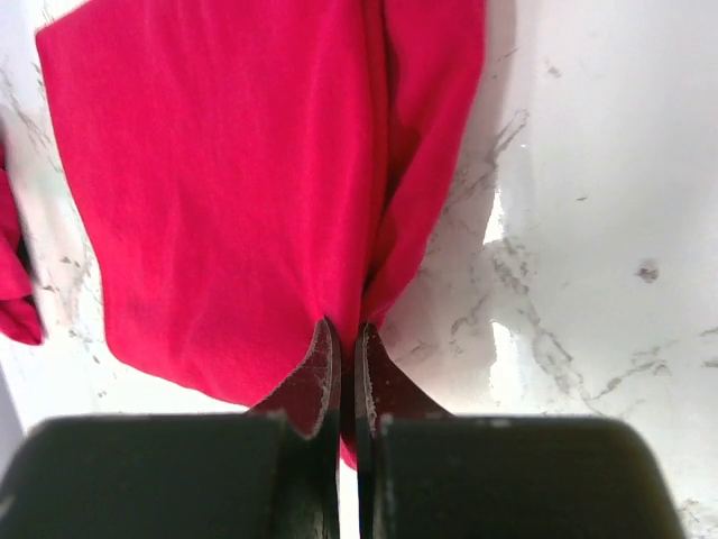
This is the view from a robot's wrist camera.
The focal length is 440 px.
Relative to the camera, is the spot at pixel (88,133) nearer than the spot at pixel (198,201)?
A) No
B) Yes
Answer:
A
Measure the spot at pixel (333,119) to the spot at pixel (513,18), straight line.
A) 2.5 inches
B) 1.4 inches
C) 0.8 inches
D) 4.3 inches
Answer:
A
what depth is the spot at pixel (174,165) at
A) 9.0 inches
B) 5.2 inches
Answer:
A
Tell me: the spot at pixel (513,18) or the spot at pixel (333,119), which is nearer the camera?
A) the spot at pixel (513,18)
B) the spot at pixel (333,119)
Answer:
A
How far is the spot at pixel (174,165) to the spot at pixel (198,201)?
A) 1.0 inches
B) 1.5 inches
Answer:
A
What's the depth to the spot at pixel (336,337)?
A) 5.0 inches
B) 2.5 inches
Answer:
A
